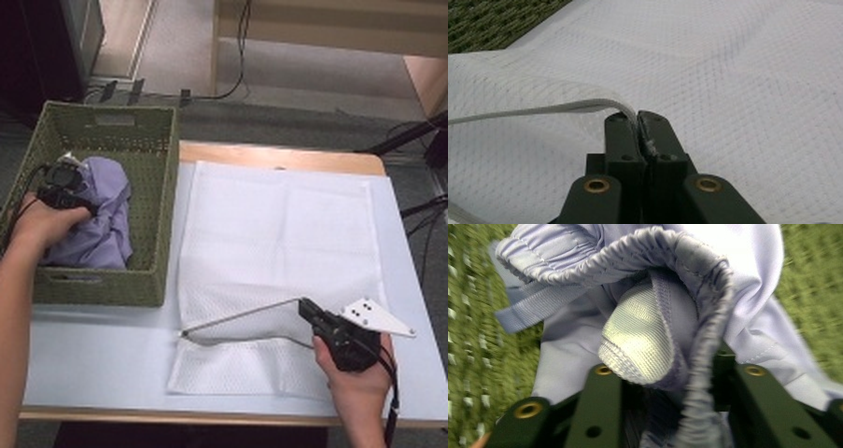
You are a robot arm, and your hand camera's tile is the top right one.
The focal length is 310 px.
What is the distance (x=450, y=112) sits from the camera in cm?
19.5

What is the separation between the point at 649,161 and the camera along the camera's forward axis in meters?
0.09

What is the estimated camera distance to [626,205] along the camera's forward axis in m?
0.08

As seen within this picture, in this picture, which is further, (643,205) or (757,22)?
(757,22)

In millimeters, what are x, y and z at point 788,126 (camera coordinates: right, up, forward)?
(90, -9, 202)

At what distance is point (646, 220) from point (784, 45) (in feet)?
0.77

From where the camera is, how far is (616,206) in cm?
6.5

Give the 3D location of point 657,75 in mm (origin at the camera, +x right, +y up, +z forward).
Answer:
(9, 29, 249)

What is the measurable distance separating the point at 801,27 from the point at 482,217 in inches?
11.59

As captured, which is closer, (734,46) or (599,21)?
(734,46)

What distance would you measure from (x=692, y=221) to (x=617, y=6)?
0.32 meters

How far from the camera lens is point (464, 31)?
0.861ft

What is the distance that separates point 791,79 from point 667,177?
7.46 inches

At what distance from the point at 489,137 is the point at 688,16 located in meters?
0.23

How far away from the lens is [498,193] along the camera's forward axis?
0.542 feet

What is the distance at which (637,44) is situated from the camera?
288 mm

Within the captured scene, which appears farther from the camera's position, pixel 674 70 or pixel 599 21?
pixel 599 21

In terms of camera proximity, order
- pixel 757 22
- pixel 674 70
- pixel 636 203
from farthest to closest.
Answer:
pixel 757 22
pixel 674 70
pixel 636 203

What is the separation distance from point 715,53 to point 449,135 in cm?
21.2

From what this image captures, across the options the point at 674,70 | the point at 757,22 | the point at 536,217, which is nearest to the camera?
the point at 536,217

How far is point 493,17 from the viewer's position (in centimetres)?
28.7

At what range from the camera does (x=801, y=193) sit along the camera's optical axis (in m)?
0.17

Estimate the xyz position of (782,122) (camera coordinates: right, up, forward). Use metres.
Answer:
(0.087, -0.008, 0.204)
